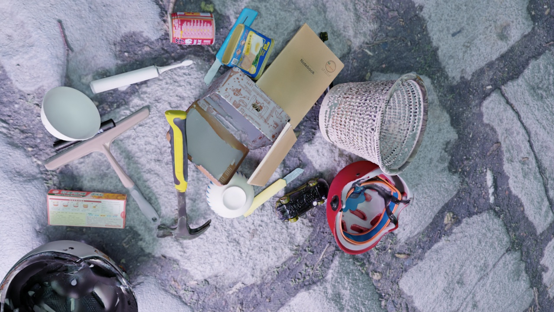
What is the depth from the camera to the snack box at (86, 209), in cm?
86.8
